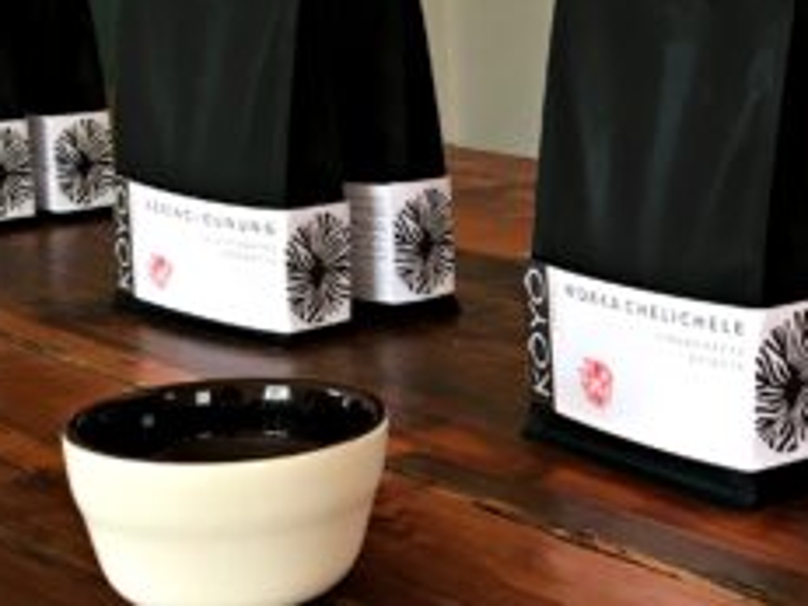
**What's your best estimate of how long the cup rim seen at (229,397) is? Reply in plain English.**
Estimated 9 centimeters.

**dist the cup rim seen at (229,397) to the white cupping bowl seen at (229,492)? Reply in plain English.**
roughly 7 centimeters

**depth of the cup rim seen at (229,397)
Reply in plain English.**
87 centimeters, roughly.

